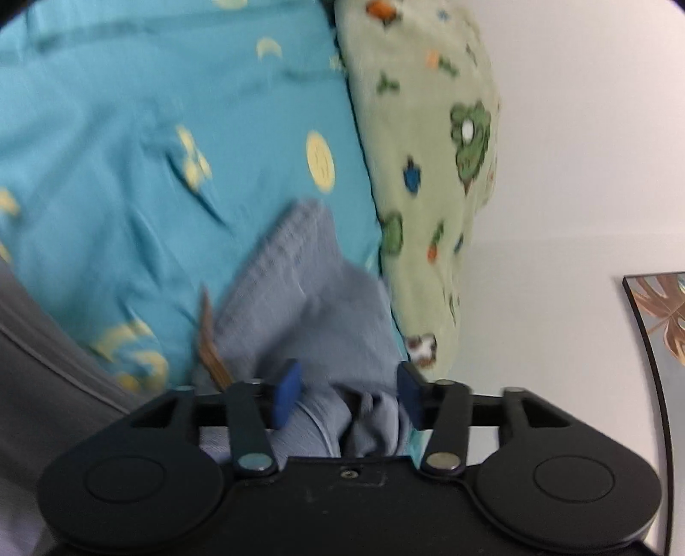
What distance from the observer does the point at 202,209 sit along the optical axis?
0.602ft

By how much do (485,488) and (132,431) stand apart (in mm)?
80

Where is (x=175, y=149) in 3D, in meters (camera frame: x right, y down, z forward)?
(-0.104, -0.086, 0.155)

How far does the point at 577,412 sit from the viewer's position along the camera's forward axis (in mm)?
643

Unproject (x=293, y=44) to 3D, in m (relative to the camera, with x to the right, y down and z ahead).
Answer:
(-0.064, -0.278, 0.271)

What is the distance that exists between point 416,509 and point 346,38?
0.499 m

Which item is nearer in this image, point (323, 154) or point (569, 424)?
point (569, 424)

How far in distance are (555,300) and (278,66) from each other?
1.038 meters

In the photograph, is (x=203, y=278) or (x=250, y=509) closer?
(x=250, y=509)

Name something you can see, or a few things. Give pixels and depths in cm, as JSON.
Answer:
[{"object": "white wall", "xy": [578, 150], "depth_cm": 82.8}]

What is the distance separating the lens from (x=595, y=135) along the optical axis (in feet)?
2.498

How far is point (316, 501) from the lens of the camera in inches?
1.91

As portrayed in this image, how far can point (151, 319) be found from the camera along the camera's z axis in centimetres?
14.5

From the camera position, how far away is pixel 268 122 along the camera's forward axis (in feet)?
0.802

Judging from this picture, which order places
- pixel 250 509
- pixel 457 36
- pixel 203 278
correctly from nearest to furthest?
pixel 250 509 < pixel 203 278 < pixel 457 36

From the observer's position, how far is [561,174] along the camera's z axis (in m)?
0.920

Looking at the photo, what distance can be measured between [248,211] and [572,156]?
3.795 feet

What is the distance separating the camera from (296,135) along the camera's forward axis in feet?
0.938
